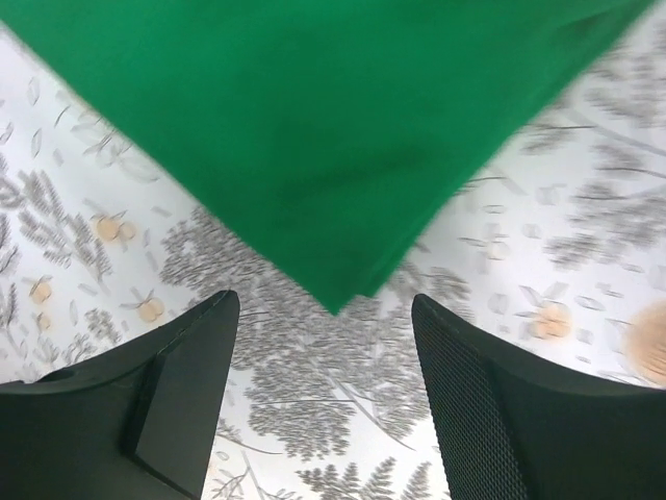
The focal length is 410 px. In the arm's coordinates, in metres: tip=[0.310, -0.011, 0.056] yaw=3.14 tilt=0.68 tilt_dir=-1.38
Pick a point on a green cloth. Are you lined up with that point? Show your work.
Green cloth: pixel (325, 124)
Where the gripper would land if it went straight down: (336, 274)
Offset right in the picture ≈ -0.005 m
Offset up in the picture ≈ 0.066 m
Picture right, in the arm's axes = (cos(yaw), sin(yaw)) = (cos(3.14), sin(3.14)) = (-1.000, 0.002)
Picture up, in the arm's axes = (-sin(yaw), cos(yaw)) = (-0.002, -1.000)
Move = offset right · picture right + offset up · picture up = -0.005 · (-1.000, 0.002) + 0.066 · (-0.002, -1.000) = (0.005, -0.066) m
Goal = tip + move = (0.310, -0.011) + (0.005, -0.066) = (0.315, -0.077) m
Length of the move = √(0.005² + (-0.066)²) = 0.066 m
Lined up (within 0.02 m)? 0.066 ≥ 0.02, so no
